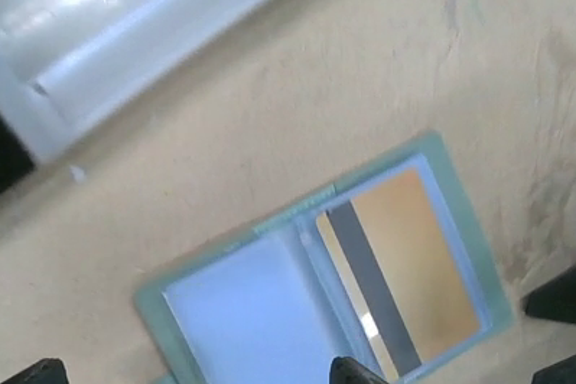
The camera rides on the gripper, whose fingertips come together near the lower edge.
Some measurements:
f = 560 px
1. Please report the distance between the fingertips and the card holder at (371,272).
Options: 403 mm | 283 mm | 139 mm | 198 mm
139 mm
